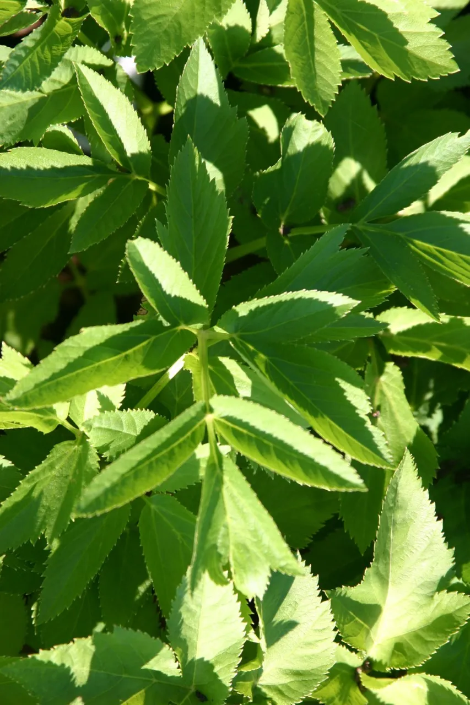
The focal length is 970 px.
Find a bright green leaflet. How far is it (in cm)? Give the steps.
Position in the image: (210, 121)
Edge pixels: (194, 45), (229, 193)
Span in pixels = √((229 - 194)² + (193 - 45)²) = 152 px
Physical span ≈ 6.7 cm
Distance from the camera = focal length · physical span / span in pixels = 970 · 6.7 / 152 = 42.8 cm
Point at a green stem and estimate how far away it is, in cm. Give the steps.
Position in the image: (160, 384)
Edge pixels: (138, 408), (183, 355)
Span in pixels = √((183 - 138)² + (408 - 355)²) = 70 px
Physical span ≈ 3.0 cm
Distance from the camera = focal length · physical span / span in pixels = 970 · 3.0 / 70 = 41.6 cm
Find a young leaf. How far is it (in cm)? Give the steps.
Position in the image: (101, 361)
Edge pixels: (7, 395), (188, 331)
Span in pixels = √((188 - 7)² + (395 - 331)²) = 192 px
Physical span ≈ 7.0 cm
Distance from the camera = focal length · physical span / span in pixels = 970 · 7.0 / 192 = 35.4 cm
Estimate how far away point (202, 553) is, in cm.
34.2
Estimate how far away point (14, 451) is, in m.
0.454
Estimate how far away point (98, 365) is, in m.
0.352
